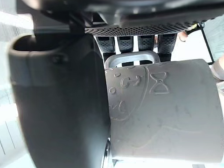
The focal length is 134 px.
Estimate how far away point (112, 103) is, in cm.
8.0
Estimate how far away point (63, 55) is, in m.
0.043
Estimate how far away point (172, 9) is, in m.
0.053
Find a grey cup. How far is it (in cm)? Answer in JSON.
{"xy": [164, 111], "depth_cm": 7.4}
